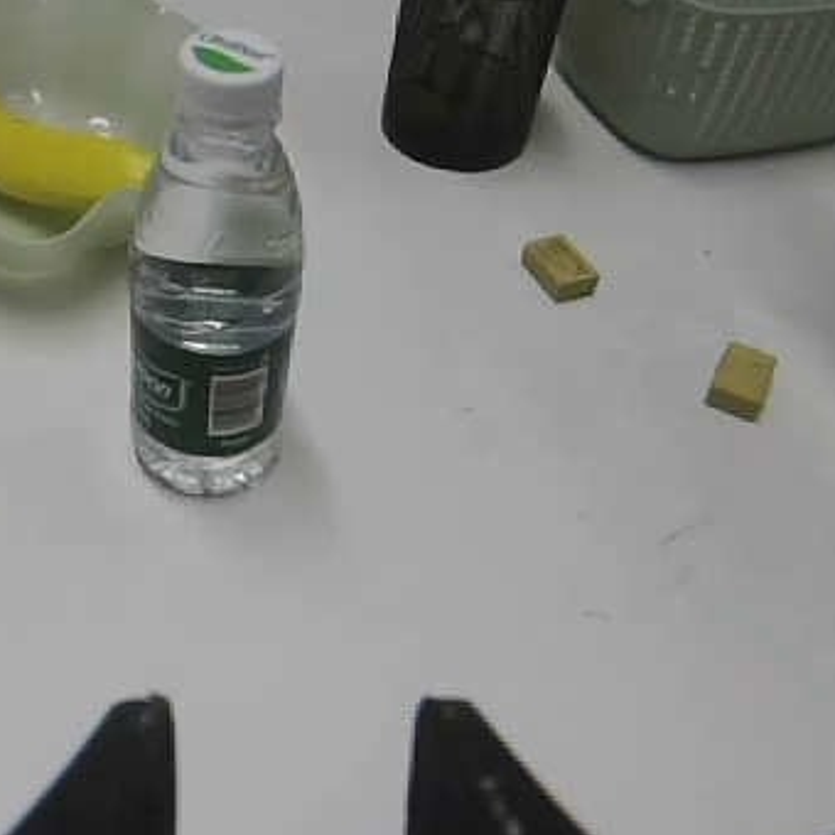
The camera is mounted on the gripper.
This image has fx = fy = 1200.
- For a two-finger grasp, how wide is the bottle at (217, 236)? (Unit: centimetres) Roughly is fine. Say it as you would aloud.
- six centimetres
- i need the depth for the small yellow block at (553, 261)
(Unit: centimetres) Roughly is fine. Say it as you would aloud.
- fifty-five centimetres
- I'm wondering how far the small yellow block at (553, 261) is from the bottle at (217, 236). (Unit: centimetres) Roughly is fine. Say it as you would aloud.
- twenty-three centimetres
- Need the closer of the pen holder at (472, 40) and the bottle at (217, 236) to the camera.
- the bottle
